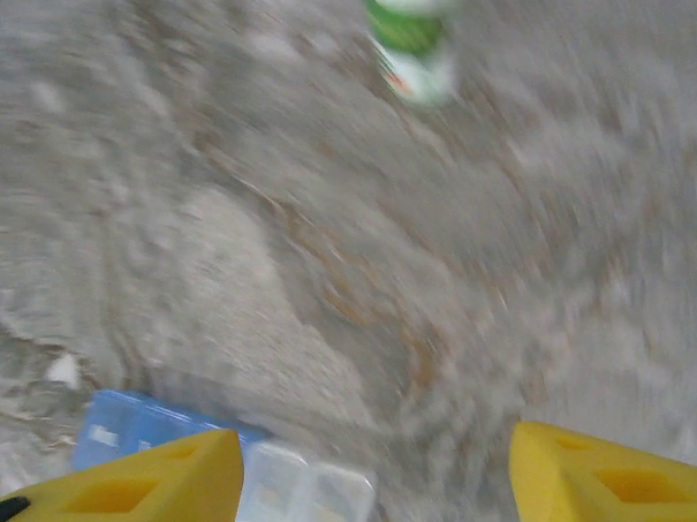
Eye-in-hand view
How far to the left or right of where the gripper is pointing is the bottle at <413, 46> (inches)?
Right: 0.7 in.

How far to the left or right of where the gripper is pointing is the pill box at <128, 421> (inches)?
Left: 4.5 in.

in my own camera frame should I move up or down so I'm pointing straight at the bottle at <413, 46>
Up.

